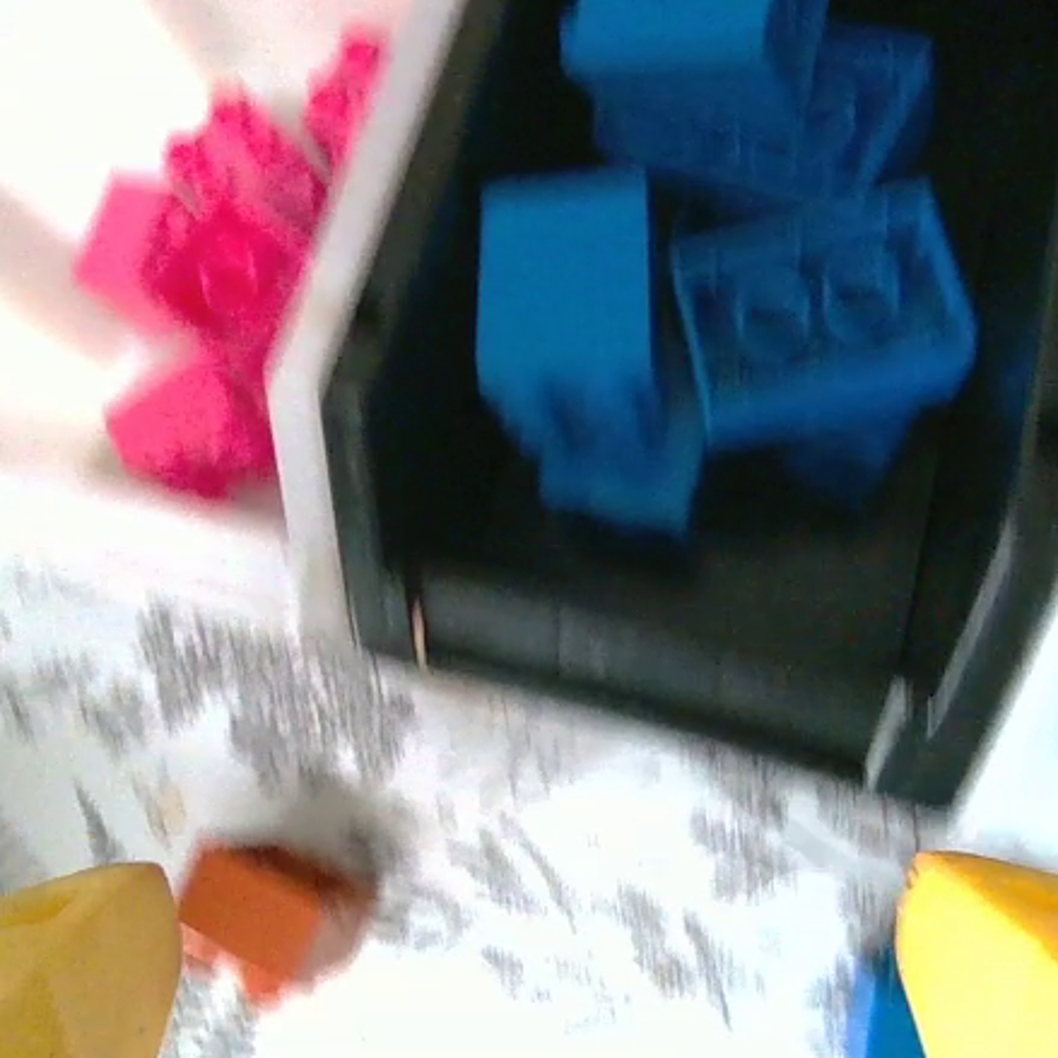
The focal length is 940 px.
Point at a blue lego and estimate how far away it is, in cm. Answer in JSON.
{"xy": [827, 321], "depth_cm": 17.3}
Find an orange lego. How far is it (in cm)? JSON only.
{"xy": [266, 912], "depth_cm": 19.0}
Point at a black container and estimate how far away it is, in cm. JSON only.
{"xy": [931, 584], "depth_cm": 17.4}
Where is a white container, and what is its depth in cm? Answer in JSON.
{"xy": [56, 85], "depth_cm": 22.8}
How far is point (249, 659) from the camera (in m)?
0.240
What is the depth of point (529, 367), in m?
0.170
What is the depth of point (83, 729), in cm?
24.5
